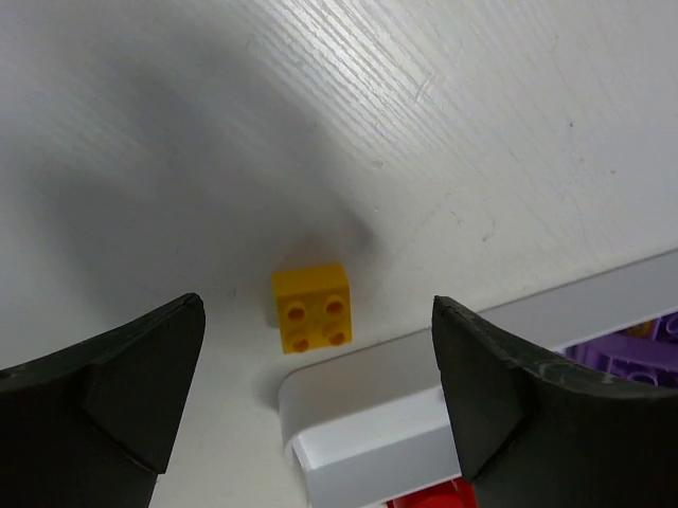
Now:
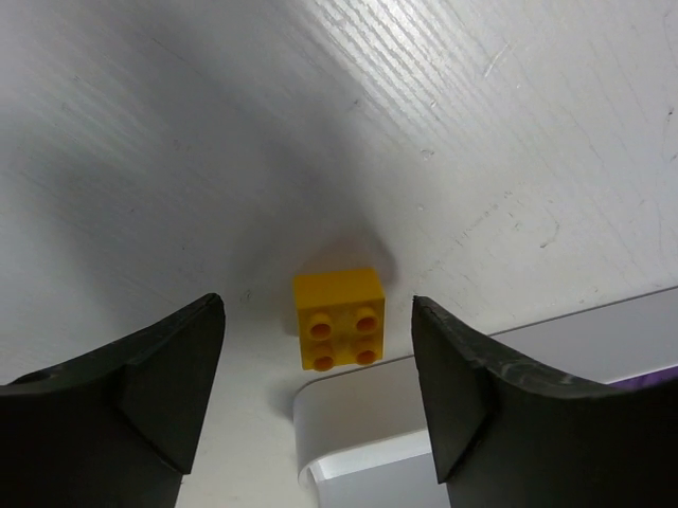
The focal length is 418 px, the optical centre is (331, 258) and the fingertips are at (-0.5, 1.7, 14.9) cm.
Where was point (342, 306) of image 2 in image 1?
[314, 295]
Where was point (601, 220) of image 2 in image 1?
[530, 215]
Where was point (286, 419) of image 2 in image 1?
[273, 408]
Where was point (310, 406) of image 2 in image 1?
[293, 391]
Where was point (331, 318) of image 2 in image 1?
[304, 304]
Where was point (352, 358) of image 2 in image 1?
[325, 340]
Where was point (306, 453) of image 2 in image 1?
[289, 431]
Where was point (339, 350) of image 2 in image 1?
[313, 333]
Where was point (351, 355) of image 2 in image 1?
[323, 336]
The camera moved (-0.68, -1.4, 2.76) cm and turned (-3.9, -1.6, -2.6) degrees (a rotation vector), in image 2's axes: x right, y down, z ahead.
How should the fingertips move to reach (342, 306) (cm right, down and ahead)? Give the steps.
Match in image 1: (314, 295)
Lens distortion: small
Without the rotation = (314, 295) rotated by (3.9, 1.6, 2.6) degrees = (325, 266)
Disparity in y = 266 − 306 = -40 px
Pixels from centre = 266 − 258 = 8 px
Depth = (focal length × move down − pixels from centre × move ahead) ÷ disparity = (418 × (-1.4) − 8 × 2.76) ÷ (-40) = (-585.2 − 22.08) ÷ (-40) = -607.28 ÷ (-40) = 15.2 cm
Right of the camera = (x − centre x) × depth ÷ focal length = (342 − 331) × 15.2 ÷ 418 = 0.4 cm
Down from the camera = (y − centre y) × depth ÷ focal length = (306 − 258) × 15.2 ÷ 418 = 1.7 cm
Offset = (right, down, depth) − fingertips = (0.4, 1.7, 15.2) − (-0.5, 1.7, 14.9) = (0.9, 0.0, 0.3) cm
Between the fingers? yes
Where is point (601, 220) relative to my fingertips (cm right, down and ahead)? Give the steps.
Match in image 1: (530, 215)
Lens distortion: small
Without the rotation = (530, 215) rotated by (3.9, 1.6, 2.6) degrees = (549, 195)
Disparity in x = 549 − 601 = -52 px
Pixels from centre = 549 − 331 = 218 px
Depth = (focal length × move right − pixels from centre × move ahead) ÷ disparity = (418 × (-0.68) − 218 × 2.76) ÷ (-52) = (-284.24 − 601.68) ÷ (-52) = -885.92 ÷ (-52) = 17.0 cm
Right of the camera ≈ 11.2 cm
Down from the camera ≈ -1.5 cm
Offset = (right, down, depth) − fingertips = (11.2, -1.5, 17.0) − (-0.5, 1.7, 14.9) = (11.7, -3.2, 2.1) cm
Between the fingers? no
